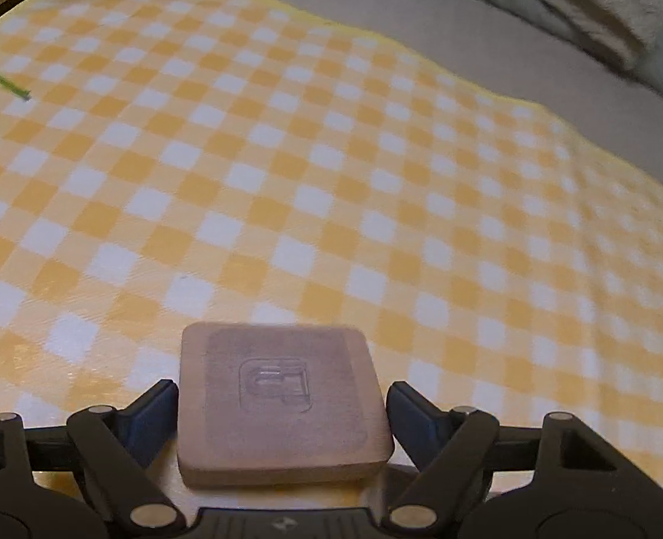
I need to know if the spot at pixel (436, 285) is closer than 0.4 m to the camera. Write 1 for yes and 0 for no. 1
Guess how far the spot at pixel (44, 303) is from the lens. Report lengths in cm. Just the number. 16.1
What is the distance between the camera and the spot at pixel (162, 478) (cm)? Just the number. 13.9
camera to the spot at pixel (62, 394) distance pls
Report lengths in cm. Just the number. 14.5
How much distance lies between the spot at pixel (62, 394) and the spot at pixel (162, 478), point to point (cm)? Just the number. 5.3
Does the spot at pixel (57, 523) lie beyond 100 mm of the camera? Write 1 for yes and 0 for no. 0
